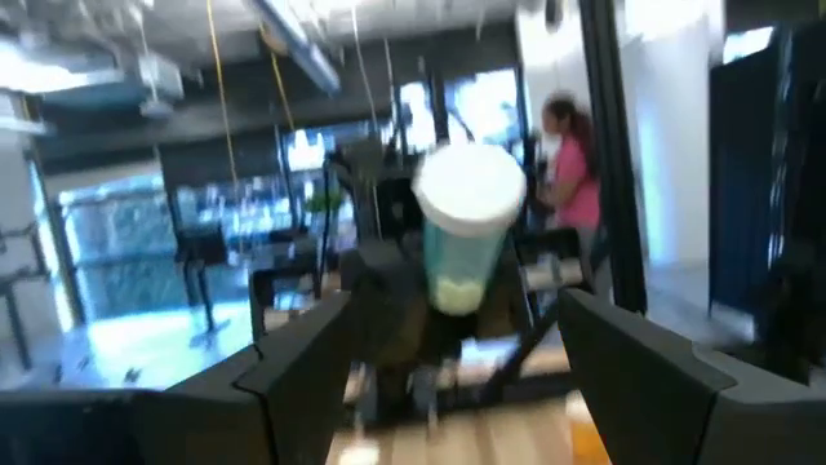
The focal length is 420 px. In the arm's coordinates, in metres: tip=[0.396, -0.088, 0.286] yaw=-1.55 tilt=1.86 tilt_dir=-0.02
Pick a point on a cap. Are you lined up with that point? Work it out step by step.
Cap: pixel (471, 189)
Going straight down, the gripper lands at: (455, 309)
Gap right in the picture ≈ 0.006 m
Gap up in the picture ≈ -0.011 m (as if seen from straight overhead; perspective puts the point's pixel above the landing spot)
Picture right, in the arm's axes = (cos(yaw), sin(yaw)) = (cos(-1.55), sin(-1.55)) = (0.021, -1.000)
Picture up, in the arm's axes = (-sin(yaw), cos(yaw)) = (1.000, 0.021)
Move = gap right × picture right + gap up × picture up = 0.006 × (0.021, -1.000) + (-0.011) × (1.000, 0.021) = (-0.011, -0.006) m
New position = tip + move = (0.396, -0.088) + (-0.011, -0.006) = (0.385, -0.094) m
Distance to move = √((-0.011)² + (-0.006)²) = 0.013 m
Lined up (within 0.02 m)? 0.013 < 0.02, so yes
